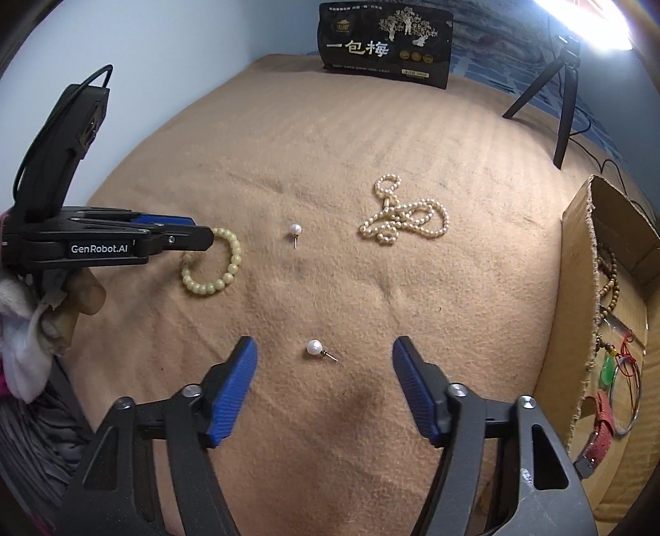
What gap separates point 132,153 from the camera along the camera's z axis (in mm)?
334

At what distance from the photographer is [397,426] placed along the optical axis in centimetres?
11.6

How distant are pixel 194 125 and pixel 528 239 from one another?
46.8cm

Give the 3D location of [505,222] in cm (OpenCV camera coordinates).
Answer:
(14.9, -4.3, 16.8)

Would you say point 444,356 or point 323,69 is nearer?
point 444,356

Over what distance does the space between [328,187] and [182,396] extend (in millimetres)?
184

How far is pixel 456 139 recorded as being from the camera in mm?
226

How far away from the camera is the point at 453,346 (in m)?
0.132

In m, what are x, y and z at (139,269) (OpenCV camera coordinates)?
(-0.177, -0.005, 0.196)

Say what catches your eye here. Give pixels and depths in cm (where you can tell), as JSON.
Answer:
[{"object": "tangled pearl necklace", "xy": [406, 217]}, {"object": "pearl earring", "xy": [315, 347], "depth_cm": 13.8}, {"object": "cardboard box", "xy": [578, 256]}, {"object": "tripod", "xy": [569, 97]}, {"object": "black snack bag", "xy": [386, 45]}]

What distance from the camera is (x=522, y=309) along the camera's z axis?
0.133 meters

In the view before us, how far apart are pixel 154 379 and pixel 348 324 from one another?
147mm

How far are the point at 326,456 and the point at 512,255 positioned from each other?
185 mm

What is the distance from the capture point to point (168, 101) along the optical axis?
0.355 metres

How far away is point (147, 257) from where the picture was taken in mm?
111

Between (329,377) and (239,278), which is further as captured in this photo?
(239,278)

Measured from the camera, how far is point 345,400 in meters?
0.127

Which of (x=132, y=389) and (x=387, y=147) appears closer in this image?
(x=132, y=389)
